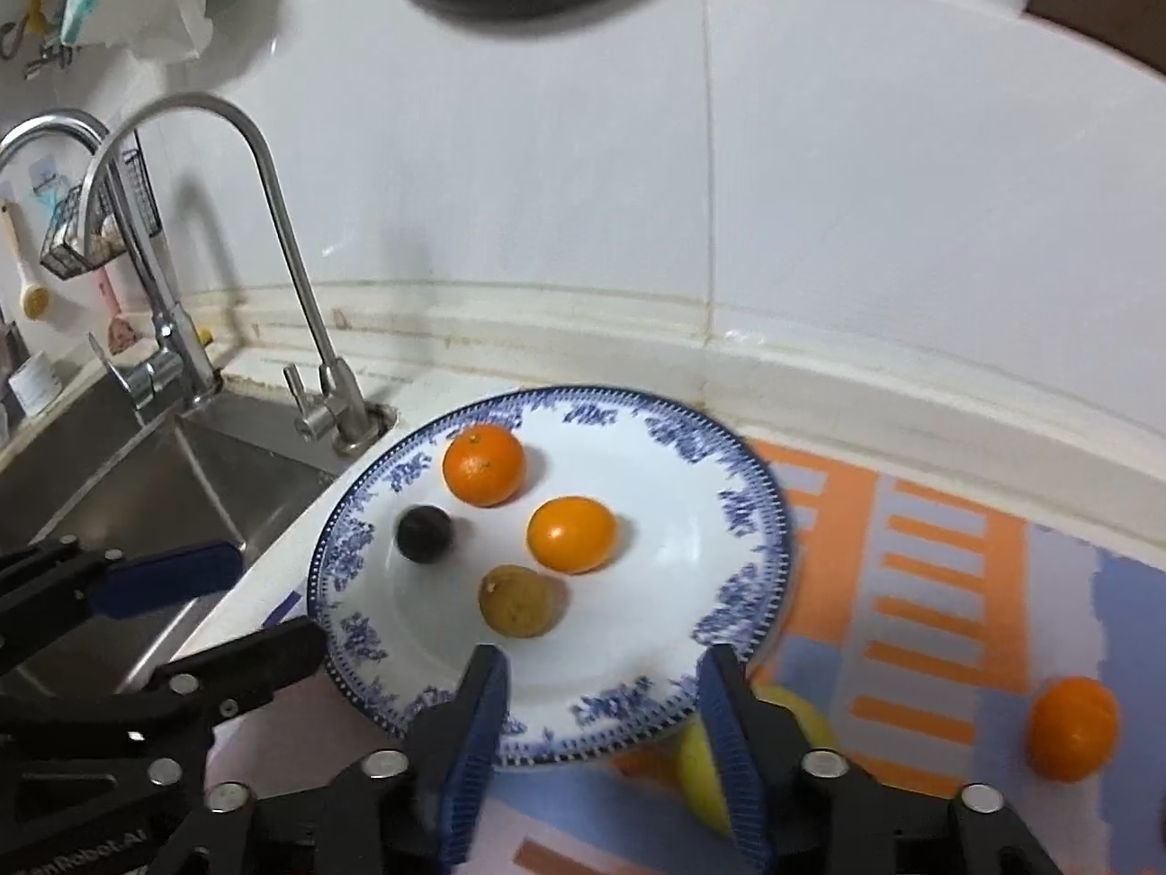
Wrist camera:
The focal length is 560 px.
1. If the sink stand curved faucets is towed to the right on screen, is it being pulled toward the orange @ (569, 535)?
Yes.
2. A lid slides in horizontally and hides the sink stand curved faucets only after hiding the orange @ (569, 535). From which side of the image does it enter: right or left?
Right.
